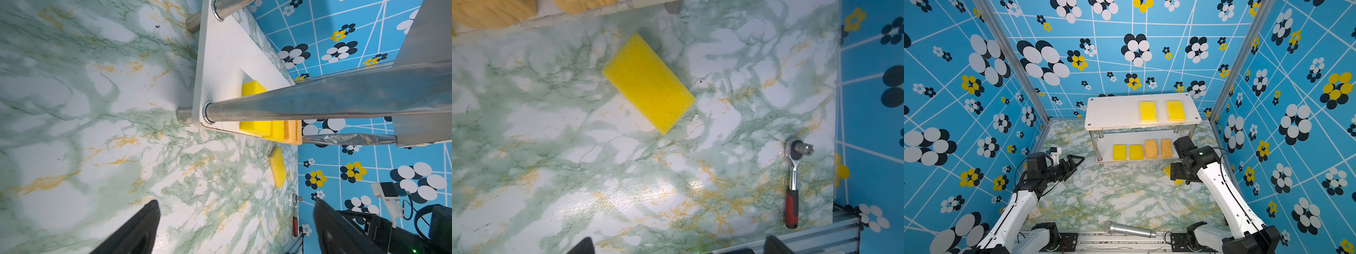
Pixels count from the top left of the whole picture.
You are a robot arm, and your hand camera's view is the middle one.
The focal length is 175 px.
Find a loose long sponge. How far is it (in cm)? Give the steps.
Pixel: (649, 83)
Endpoints: (630, 102), (667, 67)
Size in the image = √((667 − 630)² + (102 − 67)²) = 51 px
Physical size ≈ 6.7 cm
Depth = focal length × physical size / size in the image = 175 × 6.7 / 51 = 23.0 cm
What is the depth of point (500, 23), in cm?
16.1
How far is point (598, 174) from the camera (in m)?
0.269
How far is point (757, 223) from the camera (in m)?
0.316
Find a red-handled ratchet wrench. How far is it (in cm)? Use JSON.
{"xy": [792, 184], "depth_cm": 29.9}
